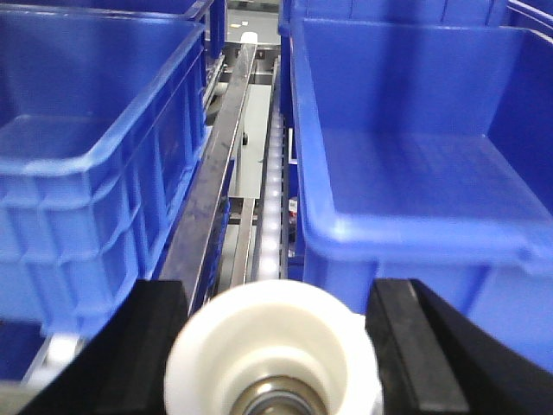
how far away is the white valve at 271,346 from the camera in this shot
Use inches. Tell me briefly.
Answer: The distance between the lens and the white valve at 271,346 is 4.3 in.
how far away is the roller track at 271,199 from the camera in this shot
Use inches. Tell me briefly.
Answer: The distance between the lens and the roller track at 271,199 is 23.0 in.
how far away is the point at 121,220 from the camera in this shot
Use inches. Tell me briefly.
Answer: The distance between the lens and the point at 121,220 is 13.7 in.
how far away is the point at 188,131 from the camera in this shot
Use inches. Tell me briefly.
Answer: The distance between the lens and the point at 188,131 is 22.2 in.
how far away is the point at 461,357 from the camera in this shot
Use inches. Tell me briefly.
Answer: The distance between the lens and the point at 461,357 is 3.2 in.
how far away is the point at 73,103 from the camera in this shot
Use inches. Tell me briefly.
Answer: The distance between the lens and the point at 73,103 is 26.2 in.
